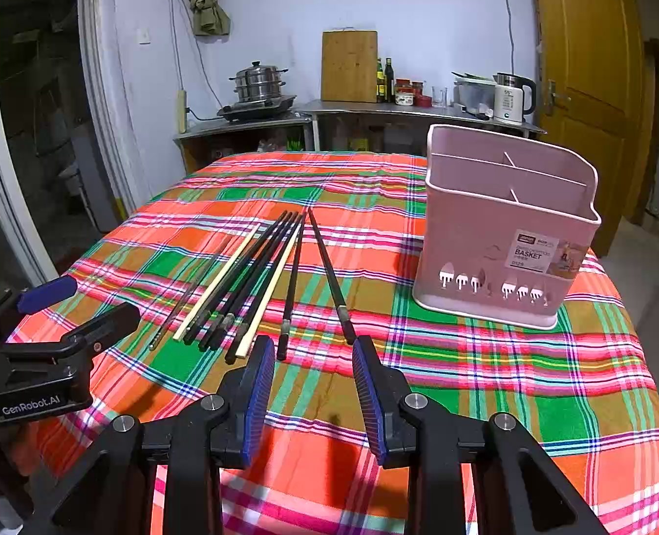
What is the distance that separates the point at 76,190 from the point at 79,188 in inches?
8.29

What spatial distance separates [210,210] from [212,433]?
16.26 inches

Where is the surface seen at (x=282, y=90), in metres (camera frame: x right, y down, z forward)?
(-0.263, -1.056, 1.553)

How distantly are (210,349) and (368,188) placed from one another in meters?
0.33

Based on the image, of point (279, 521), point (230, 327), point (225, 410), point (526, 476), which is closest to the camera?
point (526, 476)

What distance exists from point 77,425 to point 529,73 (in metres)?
2.14

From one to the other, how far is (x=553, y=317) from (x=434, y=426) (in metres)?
0.23

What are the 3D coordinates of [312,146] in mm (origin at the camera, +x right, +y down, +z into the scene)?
(-74, -558, 1315)

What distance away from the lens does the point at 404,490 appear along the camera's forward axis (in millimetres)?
131

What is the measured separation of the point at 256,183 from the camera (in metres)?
0.50

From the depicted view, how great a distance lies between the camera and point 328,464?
14.7cm

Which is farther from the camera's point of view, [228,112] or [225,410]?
[228,112]

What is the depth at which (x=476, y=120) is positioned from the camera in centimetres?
107.5

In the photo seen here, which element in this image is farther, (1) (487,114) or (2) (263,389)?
(1) (487,114)

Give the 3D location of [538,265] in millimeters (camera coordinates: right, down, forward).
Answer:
(162, -2, 192)

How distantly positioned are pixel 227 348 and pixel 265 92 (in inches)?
57.22

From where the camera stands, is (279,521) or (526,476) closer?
(526,476)

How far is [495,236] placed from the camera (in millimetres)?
195

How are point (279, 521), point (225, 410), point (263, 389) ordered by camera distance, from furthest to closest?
1. point (279, 521)
2. point (263, 389)
3. point (225, 410)

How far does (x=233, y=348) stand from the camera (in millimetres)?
227

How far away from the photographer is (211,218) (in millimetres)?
408

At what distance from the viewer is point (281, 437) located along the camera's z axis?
6.41 inches

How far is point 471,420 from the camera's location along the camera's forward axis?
0.238 feet
